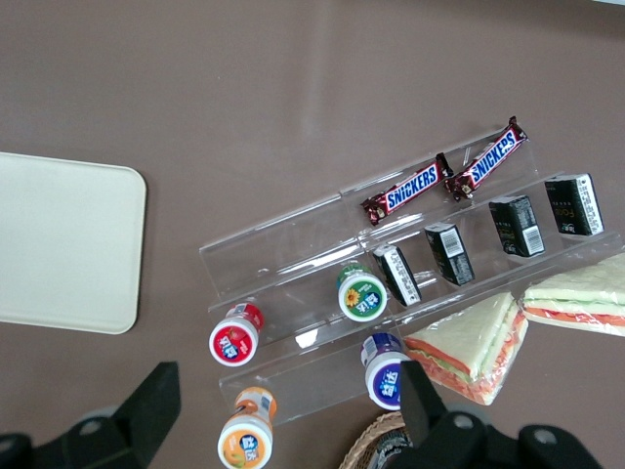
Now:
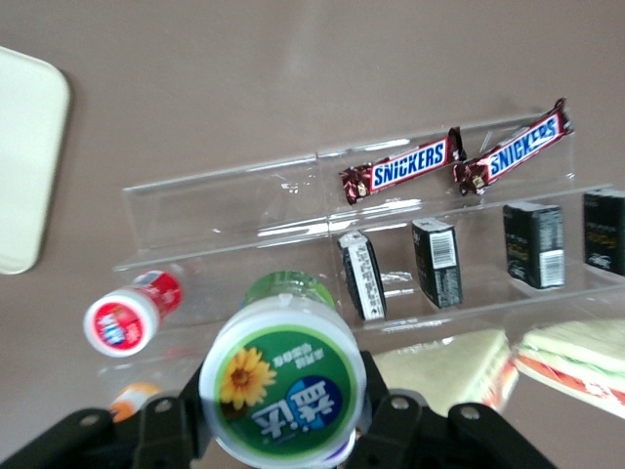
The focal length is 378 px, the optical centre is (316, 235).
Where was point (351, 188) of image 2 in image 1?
[372, 213]
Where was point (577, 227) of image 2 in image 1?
[547, 207]
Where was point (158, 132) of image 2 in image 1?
[216, 201]
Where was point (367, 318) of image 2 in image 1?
[408, 303]
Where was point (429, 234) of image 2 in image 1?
[439, 233]
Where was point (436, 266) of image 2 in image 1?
[449, 255]
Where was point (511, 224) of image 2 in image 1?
[497, 215]
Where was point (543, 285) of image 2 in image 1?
[530, 254]
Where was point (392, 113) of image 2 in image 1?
[390, 152]
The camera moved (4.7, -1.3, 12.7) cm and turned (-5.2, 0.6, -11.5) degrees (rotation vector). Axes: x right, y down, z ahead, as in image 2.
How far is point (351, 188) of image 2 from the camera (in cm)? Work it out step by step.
Match in image 1: (372, 213)
Lens distortion: small
Corrected for the turn = (372, 213) rotated by (5.2, -0.6, 11.5) degrees = (375, 190)
Parallax in x = 375 − 351 = 24 px
Pixels from centre = 375 − 316 = 59 px
Depth = (focal length × move right − pixels from centre × move ahead) / parallax = (378 × 4.7 − 59 × 12.7) / 24 = (1776.6 − 749.3) / 24 = 1027.3 / 24 = 42.8 cm
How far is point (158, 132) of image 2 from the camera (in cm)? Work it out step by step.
Match in image 1: (216, 201)
Lens distortion: small
Corrected for the turn = (216, 201) rotated by (5.2, -0.6, 11.5) degrees = (223, 146)
Parallax in x = 223 − 158 = 65 px
Pixels from centre = 223 − 316 = -93 px
Depth = (focal length × move right − pixels from centre × move ahead) / parallax = (378 × 4.7 − (-93) × 12.7) / 65 = (1776.6 − (-1181.1)) / 65 = 2957.7 / 65 = 45.5 cm
